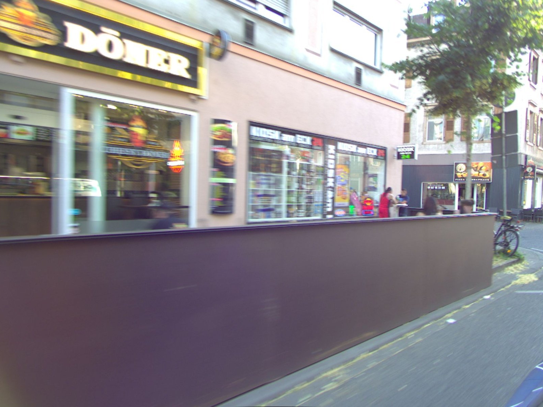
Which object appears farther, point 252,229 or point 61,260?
point 252,229

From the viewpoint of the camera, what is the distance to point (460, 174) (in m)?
22.4

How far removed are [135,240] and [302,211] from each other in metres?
5.95

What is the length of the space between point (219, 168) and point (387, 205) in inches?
237

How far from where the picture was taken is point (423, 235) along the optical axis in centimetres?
424

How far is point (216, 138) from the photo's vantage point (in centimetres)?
708

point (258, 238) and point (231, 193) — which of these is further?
point (258, 238)

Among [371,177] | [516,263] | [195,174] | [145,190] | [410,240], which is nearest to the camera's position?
[410,240]

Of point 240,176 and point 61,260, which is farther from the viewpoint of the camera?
point 240,176

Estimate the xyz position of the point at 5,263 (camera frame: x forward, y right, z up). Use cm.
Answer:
(503, -391, -84)

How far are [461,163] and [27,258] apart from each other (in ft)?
78.6

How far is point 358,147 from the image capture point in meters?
10.3

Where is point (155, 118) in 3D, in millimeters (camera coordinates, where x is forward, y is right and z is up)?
(9643, -3296, 2331)

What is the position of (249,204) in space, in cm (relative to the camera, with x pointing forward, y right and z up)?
(784, -51, -2)

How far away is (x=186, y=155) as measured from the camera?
7.28 meters

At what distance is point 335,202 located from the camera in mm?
9723

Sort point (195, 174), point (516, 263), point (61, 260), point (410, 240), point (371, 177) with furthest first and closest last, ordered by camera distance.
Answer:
point (371, 177), point (516, 263), point (195, 174), point (61, 260), point (410, 240)

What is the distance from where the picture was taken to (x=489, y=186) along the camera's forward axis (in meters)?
22.3

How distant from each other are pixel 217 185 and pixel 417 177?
2094 cm

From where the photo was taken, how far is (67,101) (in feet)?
17.9

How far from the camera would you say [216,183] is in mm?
7187

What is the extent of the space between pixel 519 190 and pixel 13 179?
83.8 feet

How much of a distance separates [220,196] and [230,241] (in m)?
1.01
